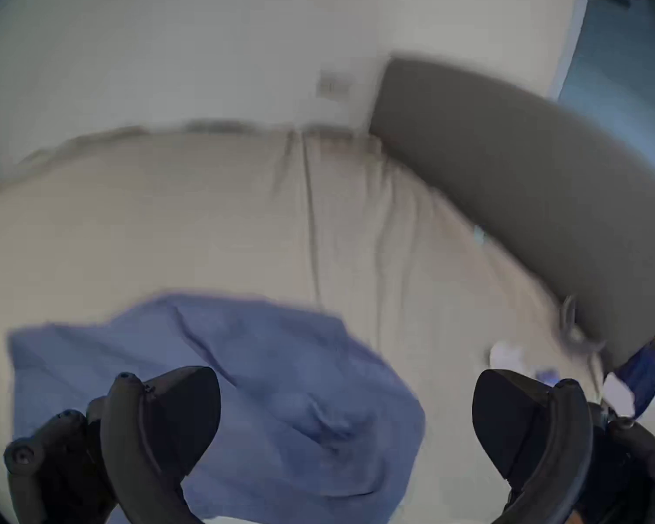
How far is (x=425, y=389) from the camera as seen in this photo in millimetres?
305

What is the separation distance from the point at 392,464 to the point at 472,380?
7.67 inches

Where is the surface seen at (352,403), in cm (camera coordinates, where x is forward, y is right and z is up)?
(27.0, 2.8, -17.2)

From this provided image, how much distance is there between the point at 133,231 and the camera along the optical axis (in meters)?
0.376

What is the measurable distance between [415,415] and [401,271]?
0.903 feet

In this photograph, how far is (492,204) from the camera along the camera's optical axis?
67.1 centimetres

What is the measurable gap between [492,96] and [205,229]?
915mm

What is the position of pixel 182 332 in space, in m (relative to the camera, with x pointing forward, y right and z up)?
(0.280, -0.187, -0.091)

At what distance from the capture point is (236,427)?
8.62 inches

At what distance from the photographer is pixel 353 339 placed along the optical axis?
340 mm

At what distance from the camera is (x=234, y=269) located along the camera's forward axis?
380 millimetres

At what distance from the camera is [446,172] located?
0.818 m

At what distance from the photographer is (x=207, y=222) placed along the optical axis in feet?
1.455

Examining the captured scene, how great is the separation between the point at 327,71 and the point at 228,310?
1151mm

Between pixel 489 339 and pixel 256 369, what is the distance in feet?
1.334

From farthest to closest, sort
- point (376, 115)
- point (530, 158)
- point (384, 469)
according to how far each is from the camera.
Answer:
point (376, 115)
point (530, 158)
point (384, 469)

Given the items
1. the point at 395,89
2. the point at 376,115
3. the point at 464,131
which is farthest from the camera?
the point at 376,115

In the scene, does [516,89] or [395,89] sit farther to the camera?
[395,89]

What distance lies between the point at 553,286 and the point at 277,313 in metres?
0.734

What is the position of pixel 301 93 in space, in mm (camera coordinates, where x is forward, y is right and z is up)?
(993, -135, 788)

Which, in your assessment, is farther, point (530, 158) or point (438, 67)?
point (438, 67)

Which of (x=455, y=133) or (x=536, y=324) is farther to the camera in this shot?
(x=455, y=133)

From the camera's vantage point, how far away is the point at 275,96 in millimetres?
961
